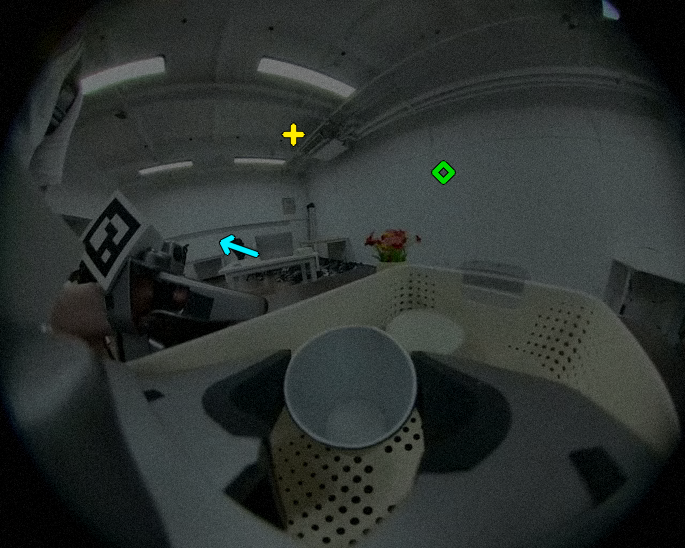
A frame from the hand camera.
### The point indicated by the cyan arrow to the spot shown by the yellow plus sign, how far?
About 3.38 meters.

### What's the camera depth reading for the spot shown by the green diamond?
About 2.03 meters.

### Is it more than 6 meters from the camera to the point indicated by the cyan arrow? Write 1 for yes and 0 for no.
0

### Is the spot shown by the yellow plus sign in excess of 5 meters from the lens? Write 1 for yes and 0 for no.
0

